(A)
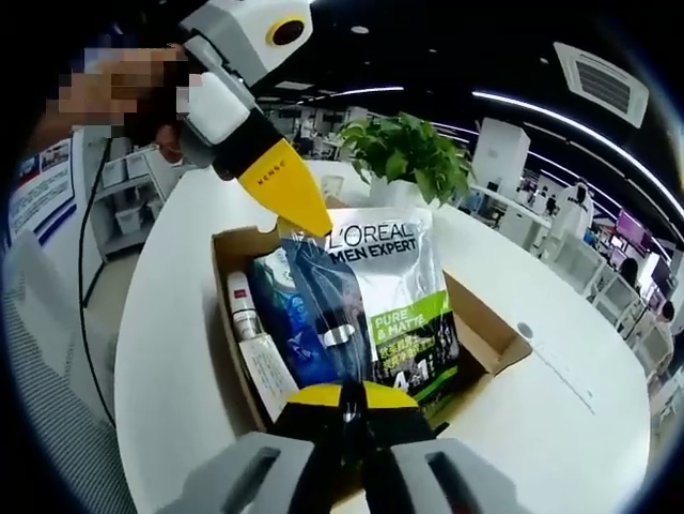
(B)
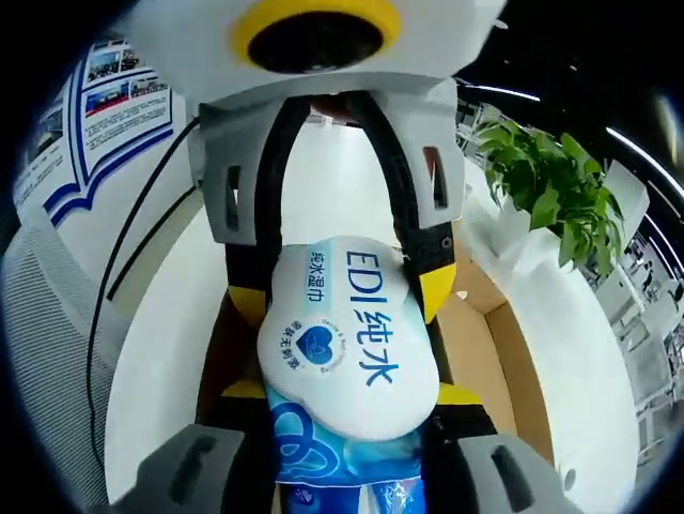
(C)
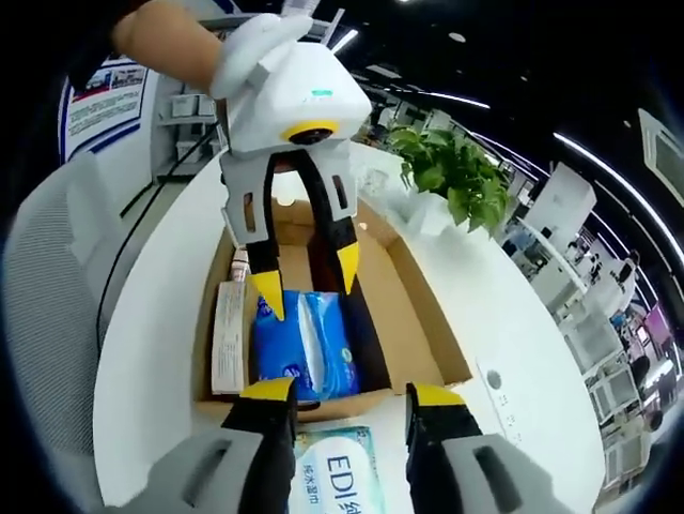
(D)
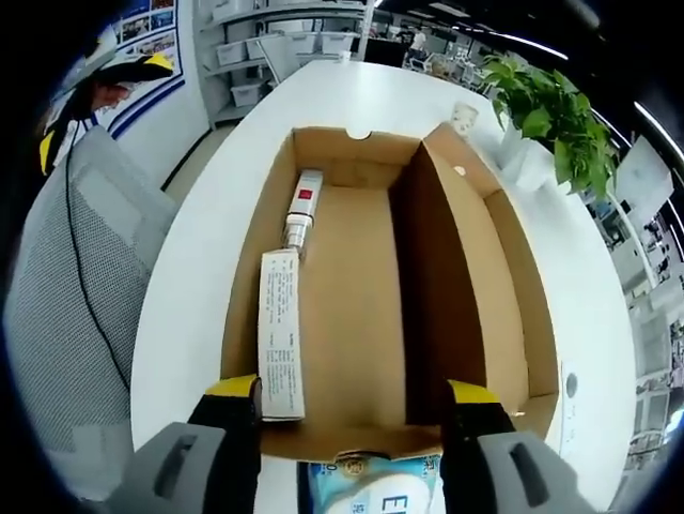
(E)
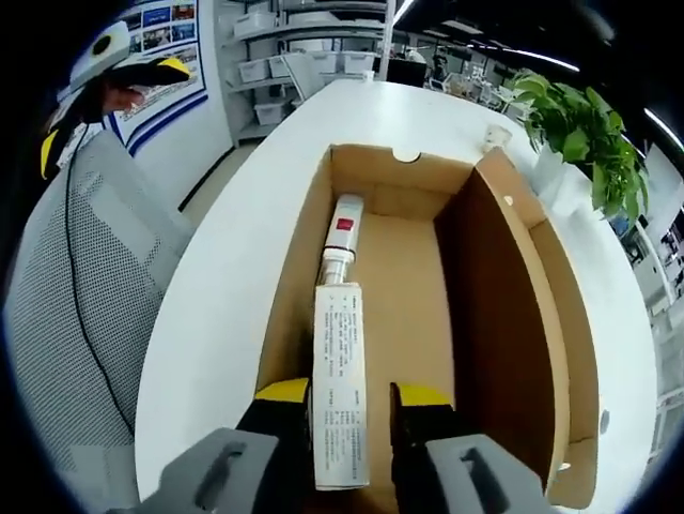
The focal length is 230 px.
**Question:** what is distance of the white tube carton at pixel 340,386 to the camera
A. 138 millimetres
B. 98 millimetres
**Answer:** B.

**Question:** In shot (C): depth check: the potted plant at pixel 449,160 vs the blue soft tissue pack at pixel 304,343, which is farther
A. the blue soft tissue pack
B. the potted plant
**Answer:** B.

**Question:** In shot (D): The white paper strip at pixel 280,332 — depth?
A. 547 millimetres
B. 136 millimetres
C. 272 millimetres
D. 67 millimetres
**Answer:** B.

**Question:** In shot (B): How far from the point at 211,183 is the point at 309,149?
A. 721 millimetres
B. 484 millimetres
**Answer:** A.

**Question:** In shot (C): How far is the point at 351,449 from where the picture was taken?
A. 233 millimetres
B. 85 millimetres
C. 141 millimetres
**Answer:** C.

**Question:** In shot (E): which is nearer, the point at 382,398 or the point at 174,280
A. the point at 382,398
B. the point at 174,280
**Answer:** A.

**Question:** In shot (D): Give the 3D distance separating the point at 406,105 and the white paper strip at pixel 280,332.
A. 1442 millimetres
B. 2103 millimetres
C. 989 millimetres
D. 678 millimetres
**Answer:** D.

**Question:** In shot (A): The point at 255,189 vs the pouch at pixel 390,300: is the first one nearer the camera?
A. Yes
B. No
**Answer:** A.

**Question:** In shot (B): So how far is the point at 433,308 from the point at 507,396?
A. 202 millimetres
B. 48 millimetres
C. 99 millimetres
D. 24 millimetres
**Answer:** A.

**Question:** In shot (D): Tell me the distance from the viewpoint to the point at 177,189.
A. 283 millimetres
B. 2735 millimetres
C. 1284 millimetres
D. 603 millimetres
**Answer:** C.

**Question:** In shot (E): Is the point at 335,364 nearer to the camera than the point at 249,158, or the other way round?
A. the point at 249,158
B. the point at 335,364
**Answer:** B.

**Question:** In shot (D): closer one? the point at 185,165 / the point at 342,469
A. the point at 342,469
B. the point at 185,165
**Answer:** A.

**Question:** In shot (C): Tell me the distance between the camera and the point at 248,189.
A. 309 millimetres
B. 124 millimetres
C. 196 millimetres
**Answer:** B.

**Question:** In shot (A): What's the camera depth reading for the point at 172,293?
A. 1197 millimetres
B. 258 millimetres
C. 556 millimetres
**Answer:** B.

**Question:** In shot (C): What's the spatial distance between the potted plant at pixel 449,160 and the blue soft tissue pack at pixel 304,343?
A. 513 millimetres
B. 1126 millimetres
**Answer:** A.

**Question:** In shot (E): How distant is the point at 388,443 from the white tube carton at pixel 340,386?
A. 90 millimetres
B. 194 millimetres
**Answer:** A.

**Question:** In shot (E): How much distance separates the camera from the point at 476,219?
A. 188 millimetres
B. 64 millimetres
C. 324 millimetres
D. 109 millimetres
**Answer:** A.

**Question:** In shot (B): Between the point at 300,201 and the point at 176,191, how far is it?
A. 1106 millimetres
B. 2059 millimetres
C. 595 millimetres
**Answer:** B.

